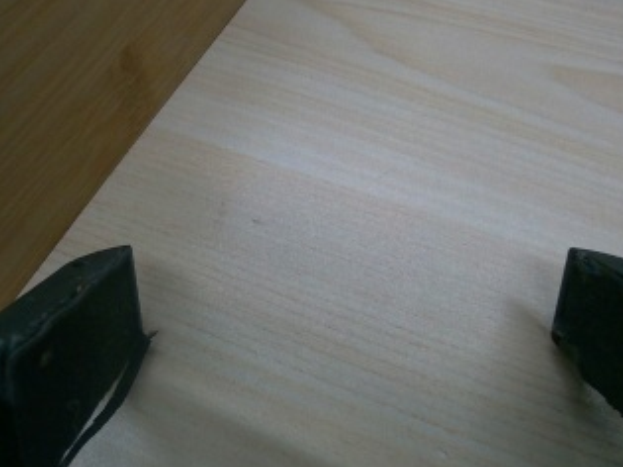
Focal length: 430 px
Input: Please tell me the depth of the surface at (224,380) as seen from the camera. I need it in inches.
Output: approximately 3.8 in
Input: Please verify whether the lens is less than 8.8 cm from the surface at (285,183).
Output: no
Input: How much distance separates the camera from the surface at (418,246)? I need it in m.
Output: approximately 0.112 m
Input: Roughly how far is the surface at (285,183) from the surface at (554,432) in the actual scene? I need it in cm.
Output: approximately 8.7 cm
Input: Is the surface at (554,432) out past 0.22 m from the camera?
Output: no
